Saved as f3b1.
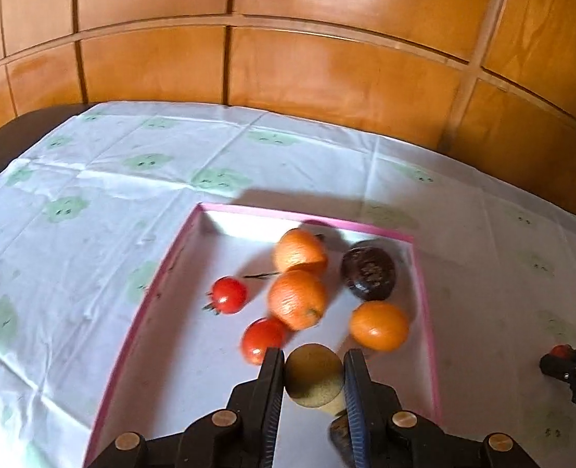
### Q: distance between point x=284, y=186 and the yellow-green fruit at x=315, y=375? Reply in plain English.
I get 256 millimeters.

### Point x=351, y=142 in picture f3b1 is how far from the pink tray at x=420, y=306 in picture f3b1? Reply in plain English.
The distance is about 296 millimeters.

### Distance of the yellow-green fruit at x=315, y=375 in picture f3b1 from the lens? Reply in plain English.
103 millimeters.

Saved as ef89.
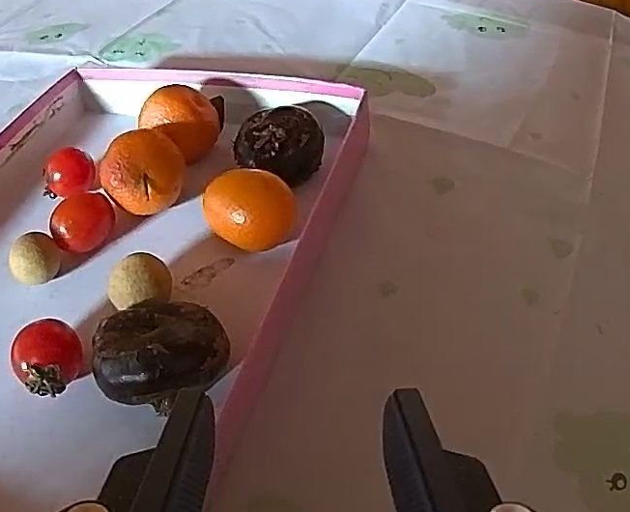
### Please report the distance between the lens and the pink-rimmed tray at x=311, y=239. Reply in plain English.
Roughly 231 millimeters.

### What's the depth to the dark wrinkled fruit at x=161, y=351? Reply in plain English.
The dark wrinkled fruit at x=161, y=351 sits about 178 millimeters away.

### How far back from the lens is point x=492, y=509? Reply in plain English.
Its depth is about 79 millimeters.

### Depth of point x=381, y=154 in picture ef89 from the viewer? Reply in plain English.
Close to 301 millimeters.

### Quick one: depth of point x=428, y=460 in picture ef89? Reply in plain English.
It's roughly 92 millimeters from the lens.

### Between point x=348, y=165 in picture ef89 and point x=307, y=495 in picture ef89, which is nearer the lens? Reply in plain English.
I'd say point x=307, y=495 in picture ef89.

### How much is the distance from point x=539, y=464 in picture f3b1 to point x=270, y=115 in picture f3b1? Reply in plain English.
roughly 545 millimeters

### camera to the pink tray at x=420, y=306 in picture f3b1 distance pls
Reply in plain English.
The pink tray at x=420, y=306 in picture f3b1 sits about 207 millimeters away.

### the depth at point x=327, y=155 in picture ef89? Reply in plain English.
About 291 millimeters from the camera.

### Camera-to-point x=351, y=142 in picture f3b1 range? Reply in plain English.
Looks like 440 millimeters.

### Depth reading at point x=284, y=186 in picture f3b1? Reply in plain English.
Approximately 338 millimeters.

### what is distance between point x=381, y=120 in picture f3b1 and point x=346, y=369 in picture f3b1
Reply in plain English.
The distance is about 461 millimeters.

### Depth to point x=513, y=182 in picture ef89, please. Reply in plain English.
The depth is 283 millimeters.

